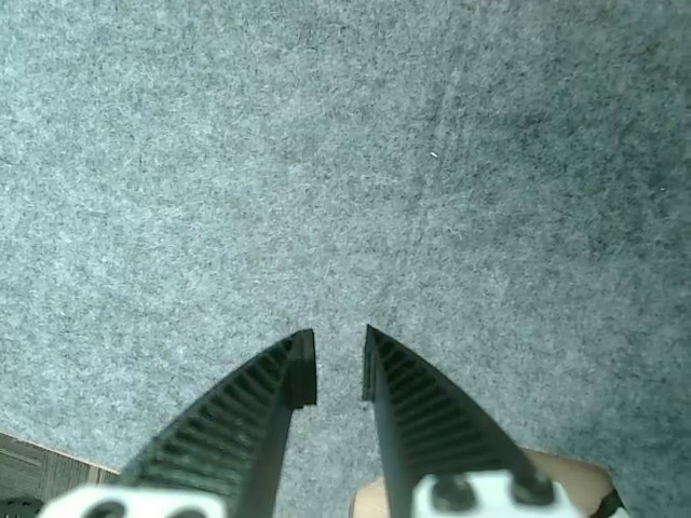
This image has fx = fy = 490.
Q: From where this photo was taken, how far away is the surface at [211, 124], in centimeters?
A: 24.1 cm.
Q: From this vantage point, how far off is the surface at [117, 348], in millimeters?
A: Its depth is about 270 mm.
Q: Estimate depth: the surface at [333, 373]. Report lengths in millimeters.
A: It's roughly 253 mm from the lens.
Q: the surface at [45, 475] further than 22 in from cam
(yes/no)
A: yes
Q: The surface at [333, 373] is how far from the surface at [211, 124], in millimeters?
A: It comes to 140 mm.
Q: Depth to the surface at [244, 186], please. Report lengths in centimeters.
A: Close to 24.4 cm.
